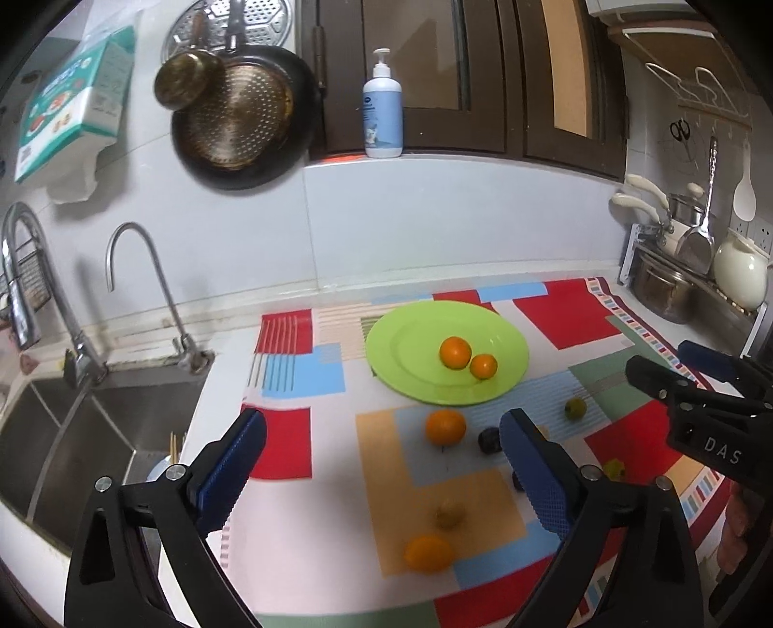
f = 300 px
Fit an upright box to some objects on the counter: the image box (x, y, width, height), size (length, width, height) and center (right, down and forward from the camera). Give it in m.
- brown round fruit: [435, 499, 31, 31]; [0.023, 0.022, 0.023]; [0.052, 0.165, 0.197] m
- green fruit: [564, 397, 23, 23]; [0.025, 0.015, 0.023]; [0.214, 0.109, 0.275] m

